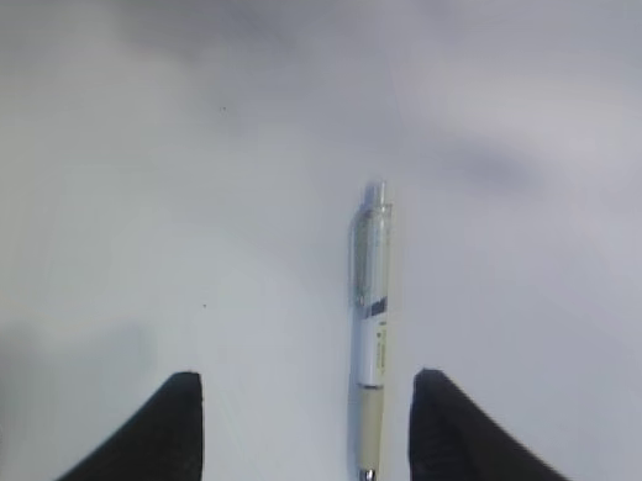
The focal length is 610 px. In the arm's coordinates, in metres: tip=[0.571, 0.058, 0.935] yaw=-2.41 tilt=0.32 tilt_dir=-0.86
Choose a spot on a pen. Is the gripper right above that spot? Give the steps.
Pen: pixel (371, 336)
Going straight down, the gripper lands at: (300, 305)
Offset right in the picture ≈ 0.032 m
Offset up in the picture ≈ -0.012 m
Picture right, in the arm's axes = (cos(yaw), sin(yaw)) = (cos(-2.41), sin(-2.41)) = (-0.744, -0.668)
Picture up, in the arm's axes = (-sin(yaw), cos(yaw)) = (0.668, -0.744)
Move = offset right × picture right + offset up × picture up = 0.032 × (-0.744, -0.668) + (-0.012) × (0.668, -0.744) = (-0.032, -0.012) m
New position = tip + move = (0.571, 0.058) + (-0.032, -0.012) = (0.539, 0.046) m
Length of the move = √((-0.032)² + (-0.012)²) = 0.034 m
Lined up (within 0.02 m)? 0.034 ≥ 0.02, so no
